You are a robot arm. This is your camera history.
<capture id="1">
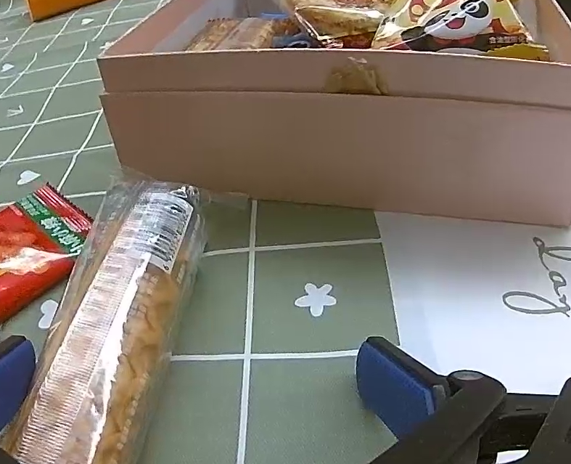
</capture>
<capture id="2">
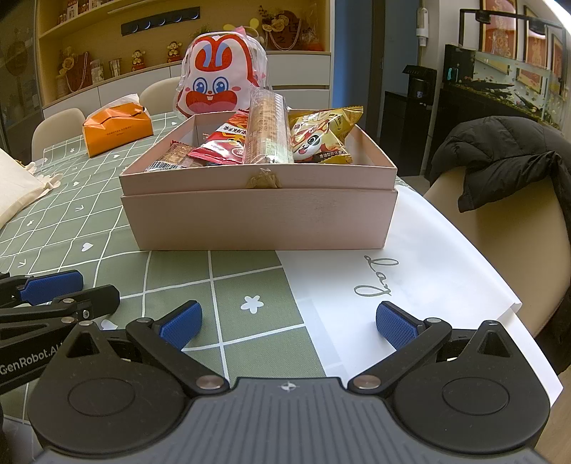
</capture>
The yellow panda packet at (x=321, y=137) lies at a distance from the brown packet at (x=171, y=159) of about 127mm.
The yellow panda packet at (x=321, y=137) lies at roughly 205mm from the camera.
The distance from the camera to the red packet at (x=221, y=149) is 221mm.
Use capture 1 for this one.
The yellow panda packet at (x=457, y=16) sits 216mm from the camera.
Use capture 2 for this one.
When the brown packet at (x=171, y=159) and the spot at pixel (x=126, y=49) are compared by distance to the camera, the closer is the brown packet at (x=171, y=159).
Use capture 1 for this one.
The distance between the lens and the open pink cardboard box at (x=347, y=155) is 204mm.
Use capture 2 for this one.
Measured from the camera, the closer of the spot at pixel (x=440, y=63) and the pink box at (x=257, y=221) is the pink box at (x=257, y=221).
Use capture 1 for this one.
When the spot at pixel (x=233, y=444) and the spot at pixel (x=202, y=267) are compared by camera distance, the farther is the spot at pixel (x=202, y=267).
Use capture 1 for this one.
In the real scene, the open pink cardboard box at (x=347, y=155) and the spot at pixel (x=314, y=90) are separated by 28mm, point to point.
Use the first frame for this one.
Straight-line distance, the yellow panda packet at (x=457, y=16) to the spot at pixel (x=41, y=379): 212mm.
